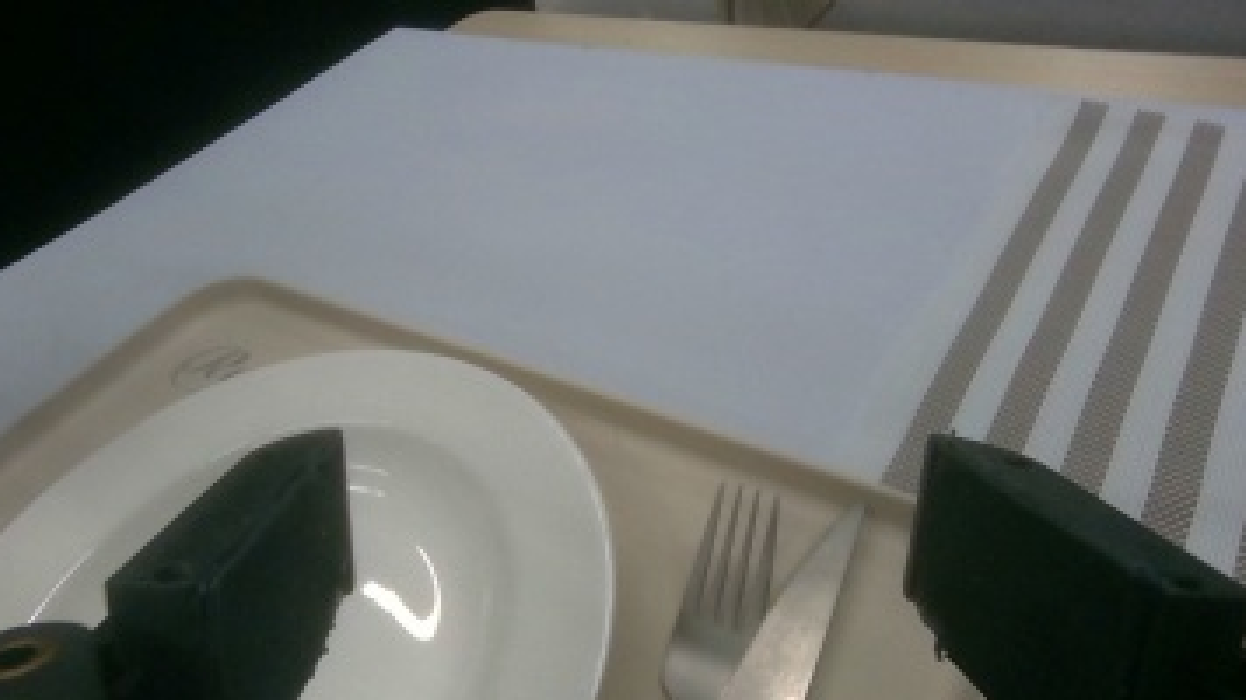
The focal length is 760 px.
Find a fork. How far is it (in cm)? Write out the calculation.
Pixel: (722, 610)
Edge pixels: (667, 657), (727, 676)
Span in pixels = sqrt((727 - 667)**2 + (676 - 657)**2) = 63 px
Real span ~ 1.7 cm
Distance = focal length * real span / span in pixels = 760 * 1.7 / 63 = 20.5 cm
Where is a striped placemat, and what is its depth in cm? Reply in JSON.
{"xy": [1104, 358], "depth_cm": 25.9}
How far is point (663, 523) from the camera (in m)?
0.246
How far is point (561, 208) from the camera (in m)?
0.387
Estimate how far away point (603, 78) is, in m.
0.480
